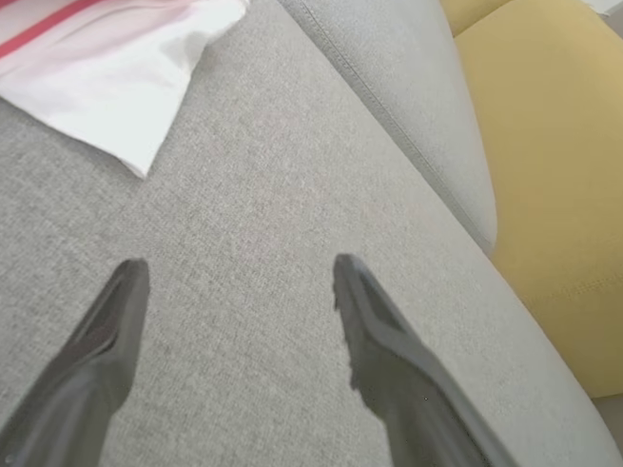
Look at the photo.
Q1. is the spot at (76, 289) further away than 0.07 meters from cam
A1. yes

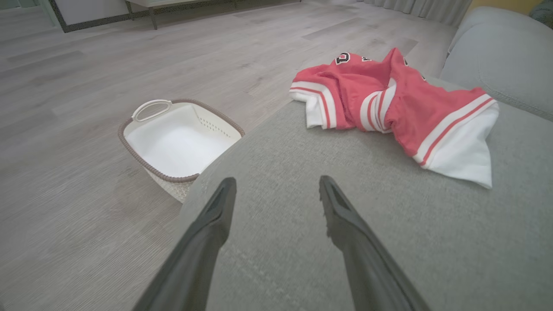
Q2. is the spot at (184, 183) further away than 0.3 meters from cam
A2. yes

